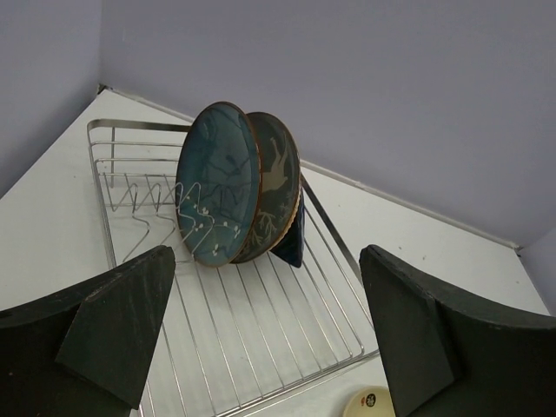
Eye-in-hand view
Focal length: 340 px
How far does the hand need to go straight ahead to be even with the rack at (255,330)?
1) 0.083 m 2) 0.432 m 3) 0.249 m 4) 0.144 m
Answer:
1
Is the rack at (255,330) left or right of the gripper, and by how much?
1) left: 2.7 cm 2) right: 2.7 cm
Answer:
1
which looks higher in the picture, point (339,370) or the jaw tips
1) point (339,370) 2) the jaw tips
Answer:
2
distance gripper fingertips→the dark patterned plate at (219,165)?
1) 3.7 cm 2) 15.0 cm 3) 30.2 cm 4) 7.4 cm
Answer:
3
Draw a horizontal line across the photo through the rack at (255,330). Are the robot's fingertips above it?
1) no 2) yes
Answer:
2
